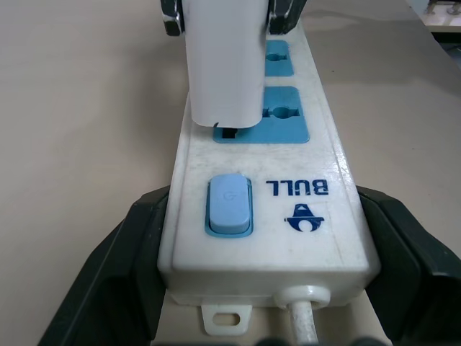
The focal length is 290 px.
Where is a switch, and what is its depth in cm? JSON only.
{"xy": [229, 205], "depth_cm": 7.7}
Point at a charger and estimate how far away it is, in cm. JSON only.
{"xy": [222, 60], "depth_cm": 7.4}
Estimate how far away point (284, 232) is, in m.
0.076
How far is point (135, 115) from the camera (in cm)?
15.6
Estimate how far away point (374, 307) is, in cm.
7.4
